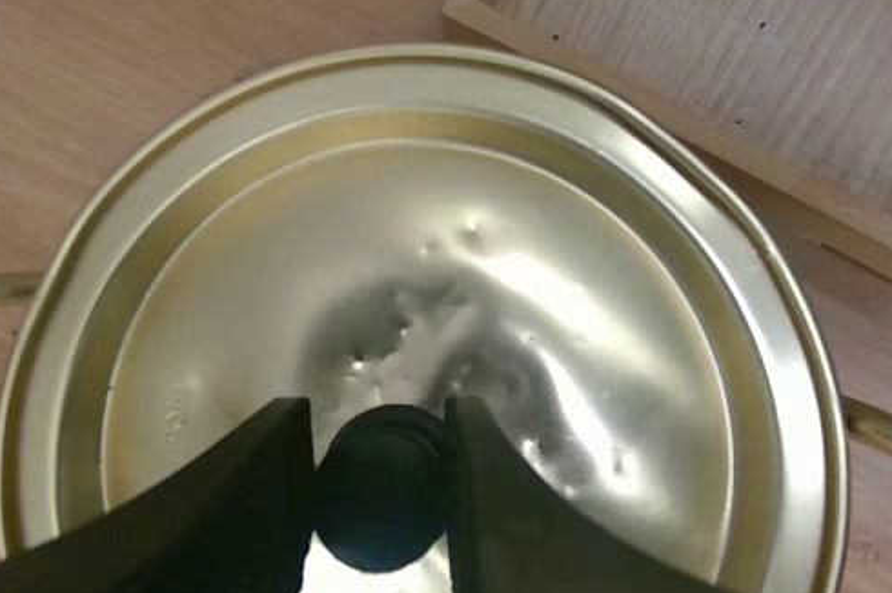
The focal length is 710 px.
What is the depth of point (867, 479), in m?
0.204
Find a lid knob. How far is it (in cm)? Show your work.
Position in the image: (383, 504)
Edge pixels: (381, 406), (381, 573)
Size in the image = 573 - 406 = 167 px
Real size: about 2.8 cm
Depth = focal length * real size / size in the image = 710 * 2.8 / 167 = 11.9 cm
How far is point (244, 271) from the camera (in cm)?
14.7
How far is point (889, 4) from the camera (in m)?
0.207
